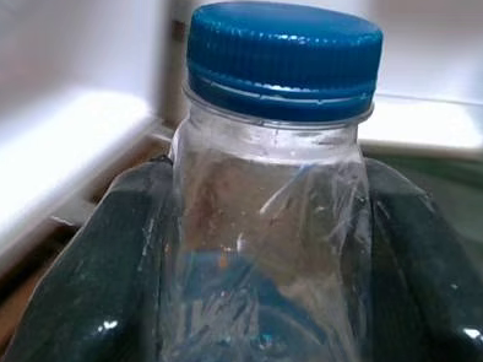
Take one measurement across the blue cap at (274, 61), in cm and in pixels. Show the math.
Real size ~ 2.8 cm
Endpoints: (188, 50), (376, 74)
Size in pixels = sqrt((376 - 188)**2 + (74 - 50)**2) = 190 px
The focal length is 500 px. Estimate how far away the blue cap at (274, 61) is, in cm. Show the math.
Depth = focal length * real size / size in pixels = 500 * 2.8 / 190 = 7.4 cm
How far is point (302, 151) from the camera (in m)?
0.074
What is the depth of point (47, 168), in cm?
43.9
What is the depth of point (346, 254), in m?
0.079
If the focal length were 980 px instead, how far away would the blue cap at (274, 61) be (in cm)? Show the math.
Depth = focal length * real size / size in pixels = 980 * 2.8 / 190 = 14.4 cm
